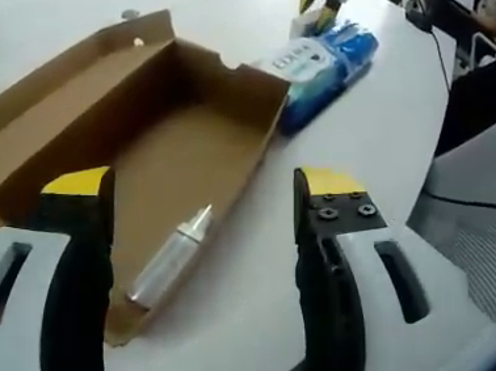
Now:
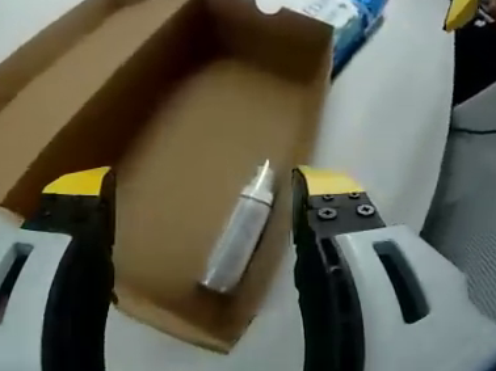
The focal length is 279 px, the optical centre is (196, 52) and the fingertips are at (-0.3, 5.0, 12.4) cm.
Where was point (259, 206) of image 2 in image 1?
[190, 243]
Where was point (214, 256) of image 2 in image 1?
[141, 278]
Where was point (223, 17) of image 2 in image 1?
[193, 68]
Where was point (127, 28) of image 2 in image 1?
[108, 72]
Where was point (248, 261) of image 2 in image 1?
[172, 287]
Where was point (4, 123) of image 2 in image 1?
[0, 142]
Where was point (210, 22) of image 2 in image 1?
[182, 72]
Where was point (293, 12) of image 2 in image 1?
[252, 68]
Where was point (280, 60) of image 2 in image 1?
[242, 111]
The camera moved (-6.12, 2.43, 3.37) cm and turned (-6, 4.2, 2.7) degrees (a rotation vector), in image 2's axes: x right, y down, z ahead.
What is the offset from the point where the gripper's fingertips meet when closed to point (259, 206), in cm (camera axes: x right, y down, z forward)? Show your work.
Match in image 1: (190, 243)
Lens distortion: too large to triangulate
Estimated depth ≈ 18.6 cm
Right of the camera ≈ 4.8 cm
Down from the camera ≈ 11.8 cm
From the fingertips = (right, down, depth) - fingertips = (4.8, 11.8, 18.6) - (-0.3, 5.0, 12.4) = (5.1, 6.8, 6.2) cm
If I closed now, would that point be between the fingertips? no
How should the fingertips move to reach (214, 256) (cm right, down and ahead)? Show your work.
Match in image 1: (141, 278)
Lens distortion: too large to triangulate
Estimated depth ≈ 15.8 cm
Right of the camera ≈ 1.2 cm
Down from the camera ≈ 14.4 cm
From the fingertips = (right, down, depth) - fingertips = (1.2, 14.4, 15.8) - (-0.3, 5.0, 12.4) = (1.5, 9.4, 3.4) cm
If I closed now, would that point be between the fingertips? no
